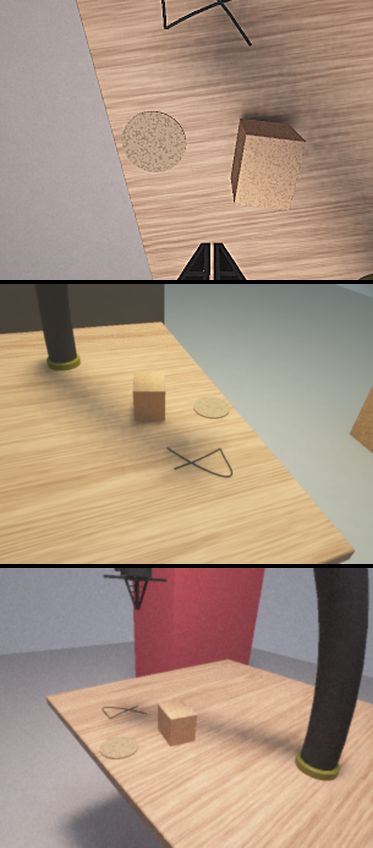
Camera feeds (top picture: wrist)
Q: Camera distance of the point at (291,45)?
A: 344 mm or so.
Q: Along the viewing direction, how far away is the box @ (266,164)?
A: It's 313 mm away.
Q: how far away is the point at (102,31) from the camera in this shot
A: The camera is 363 mm from the point at (102,31).
Q: I need to know if the coaster @ (153,141) is closer than 200 mm to the camera.
A: nope
Q: What's the z-distance of the point at (362,67) from the camera?
A: I'd say 342 mm.
